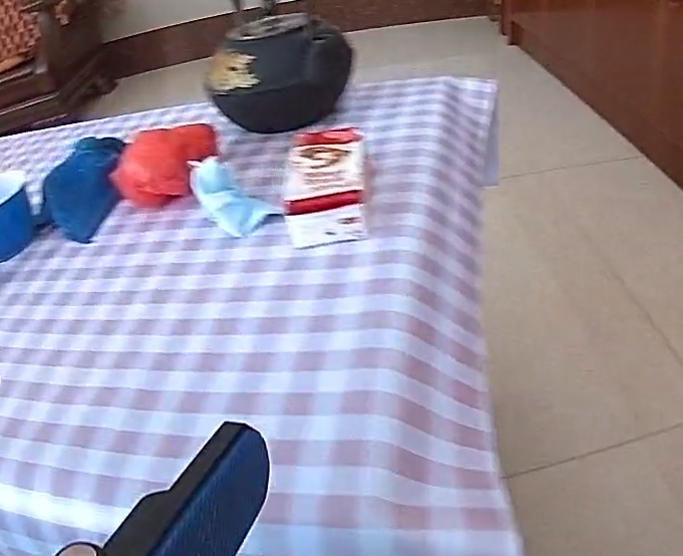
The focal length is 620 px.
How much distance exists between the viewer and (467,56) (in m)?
2.171

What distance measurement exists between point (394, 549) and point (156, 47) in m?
2.888

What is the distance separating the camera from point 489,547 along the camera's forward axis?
216 mm

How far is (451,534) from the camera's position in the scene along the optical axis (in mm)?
223

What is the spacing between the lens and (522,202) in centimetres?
125.9

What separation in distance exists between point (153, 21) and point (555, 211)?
223.2 cm

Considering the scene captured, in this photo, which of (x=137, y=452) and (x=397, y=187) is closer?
(x=137, y=452)

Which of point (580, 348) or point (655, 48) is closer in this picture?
point (580, 348)

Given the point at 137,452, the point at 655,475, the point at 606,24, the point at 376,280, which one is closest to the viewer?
the point at 137,452

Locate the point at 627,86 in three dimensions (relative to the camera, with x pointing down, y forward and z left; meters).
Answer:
(-0.475, 1.341, -0.684)

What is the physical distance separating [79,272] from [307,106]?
0.825 ft

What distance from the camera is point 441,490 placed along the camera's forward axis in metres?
0.249

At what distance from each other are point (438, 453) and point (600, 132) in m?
1.440

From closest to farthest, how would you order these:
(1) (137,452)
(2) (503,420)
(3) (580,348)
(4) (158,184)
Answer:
1. (1) (137,452)
2. (4) (158,184)
3. (2) (503,420)
4. (3) (580,348)

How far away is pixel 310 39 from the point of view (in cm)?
52.1

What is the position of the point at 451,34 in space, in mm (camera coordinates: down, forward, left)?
(-1030, 2443, -430)

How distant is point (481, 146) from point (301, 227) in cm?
23.6

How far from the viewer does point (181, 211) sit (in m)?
0.481

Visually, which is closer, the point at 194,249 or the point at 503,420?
the point at 194,249

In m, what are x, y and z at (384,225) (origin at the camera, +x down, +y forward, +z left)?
(-0.034, 0.402, -0.028)

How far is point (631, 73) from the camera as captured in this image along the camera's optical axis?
1.301 metres

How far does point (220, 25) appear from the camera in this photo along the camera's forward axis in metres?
2.660

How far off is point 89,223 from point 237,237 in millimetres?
154
